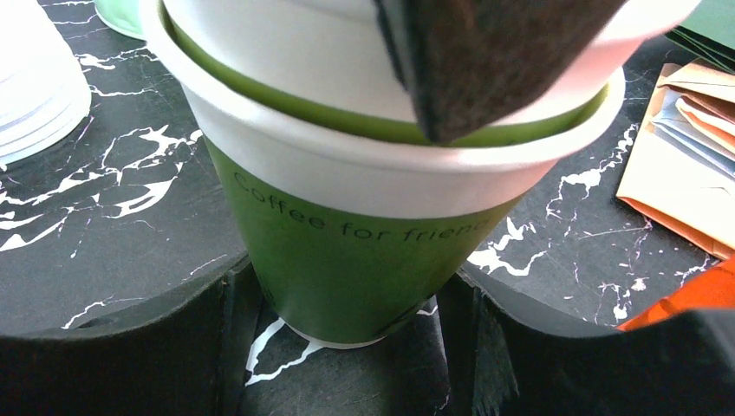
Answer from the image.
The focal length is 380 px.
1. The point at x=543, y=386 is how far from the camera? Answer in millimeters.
58
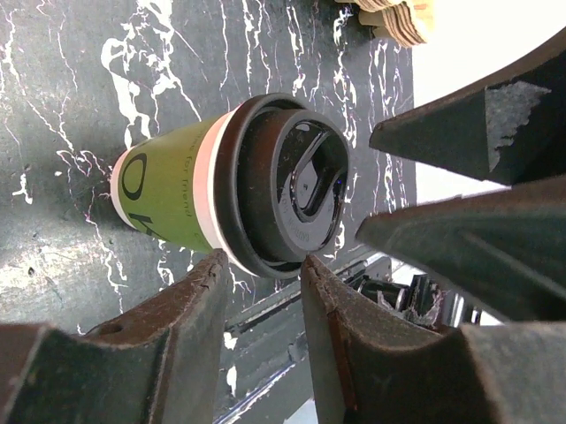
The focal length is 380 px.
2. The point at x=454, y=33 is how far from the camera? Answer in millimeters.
631
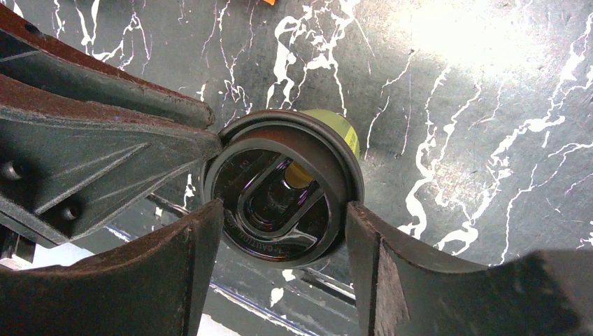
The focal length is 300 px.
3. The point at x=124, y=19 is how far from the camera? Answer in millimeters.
281
